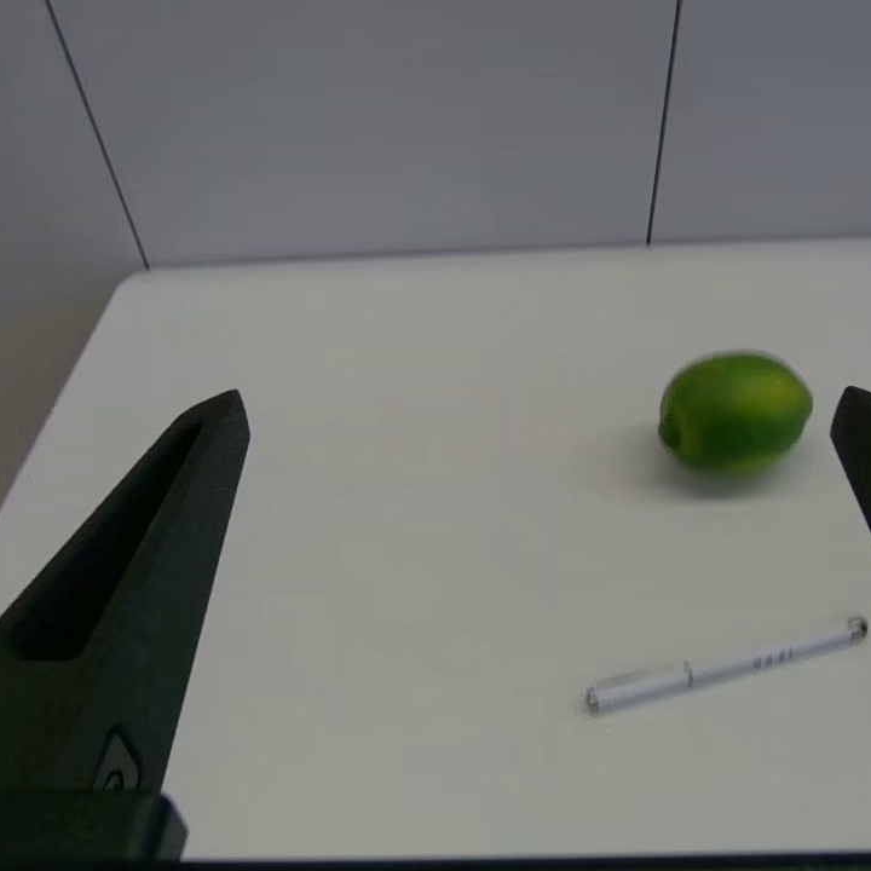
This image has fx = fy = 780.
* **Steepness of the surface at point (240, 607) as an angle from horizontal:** 0°
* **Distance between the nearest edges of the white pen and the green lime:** 87 mm
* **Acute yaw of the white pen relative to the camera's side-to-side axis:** 12°
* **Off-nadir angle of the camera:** 46°
